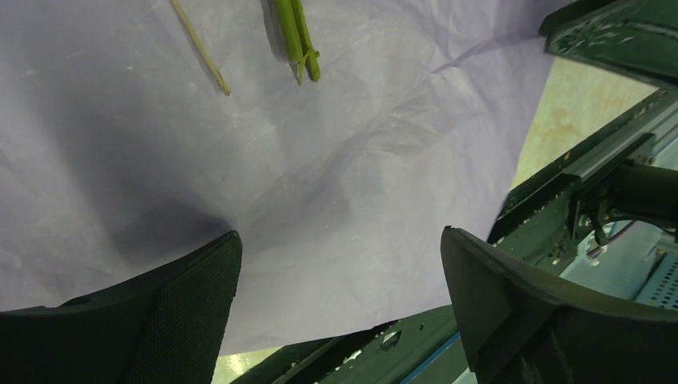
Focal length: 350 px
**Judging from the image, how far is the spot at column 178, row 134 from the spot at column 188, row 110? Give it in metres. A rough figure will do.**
0.01 m.

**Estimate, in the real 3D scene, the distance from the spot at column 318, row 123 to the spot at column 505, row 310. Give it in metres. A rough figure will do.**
0.11 m.

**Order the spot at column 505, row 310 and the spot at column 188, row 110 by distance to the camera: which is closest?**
The spot at column 505, row 310.

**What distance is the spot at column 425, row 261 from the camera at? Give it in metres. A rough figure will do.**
0.24 m.

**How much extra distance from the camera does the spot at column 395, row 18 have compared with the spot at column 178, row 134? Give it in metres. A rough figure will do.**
0.04 m.

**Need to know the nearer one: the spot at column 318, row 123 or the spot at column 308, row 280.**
The spot at column 318, row 123.

